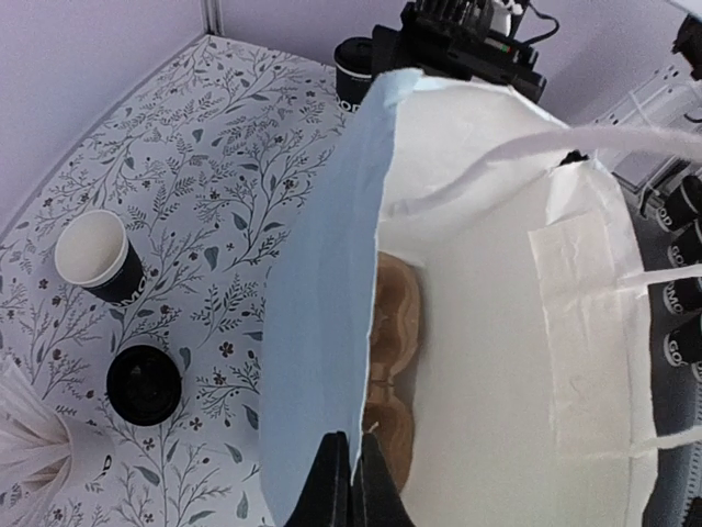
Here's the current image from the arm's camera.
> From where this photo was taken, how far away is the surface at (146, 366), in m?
About 0.367m
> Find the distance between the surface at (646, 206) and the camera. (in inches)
About 23.9in
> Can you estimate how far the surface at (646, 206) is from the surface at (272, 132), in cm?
About 75.3cm
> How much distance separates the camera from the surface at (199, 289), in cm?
About 43.1cm
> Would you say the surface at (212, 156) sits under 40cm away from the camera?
No
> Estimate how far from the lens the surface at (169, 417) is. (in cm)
About 35.7cm
